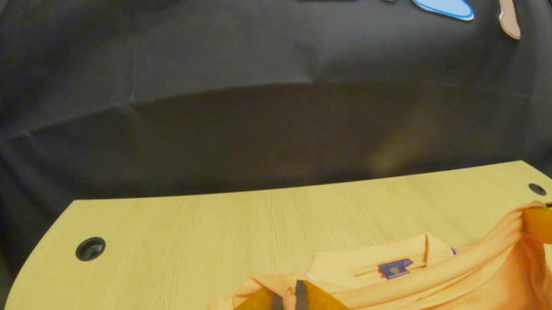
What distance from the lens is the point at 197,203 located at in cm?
36.9

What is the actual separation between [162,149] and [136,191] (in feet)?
0.428

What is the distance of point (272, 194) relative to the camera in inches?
15.12

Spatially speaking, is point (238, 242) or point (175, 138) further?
point (175, 138)

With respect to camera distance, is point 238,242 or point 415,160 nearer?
point 238,242

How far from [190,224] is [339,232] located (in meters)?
0.206

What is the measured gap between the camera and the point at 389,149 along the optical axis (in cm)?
40.4

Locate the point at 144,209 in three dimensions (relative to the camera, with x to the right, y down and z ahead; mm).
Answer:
(-221, 99, 355)

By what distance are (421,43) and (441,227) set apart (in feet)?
1.131

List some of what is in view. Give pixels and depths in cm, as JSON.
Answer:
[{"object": "pale wooden worktop", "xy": [165, 235], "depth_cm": 29.7}, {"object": "orange shirt", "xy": [470, 305], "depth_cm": 14.0}]

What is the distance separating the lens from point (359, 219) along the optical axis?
12.15 inches

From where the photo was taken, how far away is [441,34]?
0.320m

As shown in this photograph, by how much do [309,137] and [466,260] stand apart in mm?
303

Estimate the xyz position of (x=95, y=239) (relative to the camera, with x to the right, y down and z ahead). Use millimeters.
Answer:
(-282, 139, 279)

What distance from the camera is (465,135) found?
0.396 meters

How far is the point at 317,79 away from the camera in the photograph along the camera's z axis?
0.359 metres

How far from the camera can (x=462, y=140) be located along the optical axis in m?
0.400

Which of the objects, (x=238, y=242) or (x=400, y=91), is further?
(x=400, y=91)
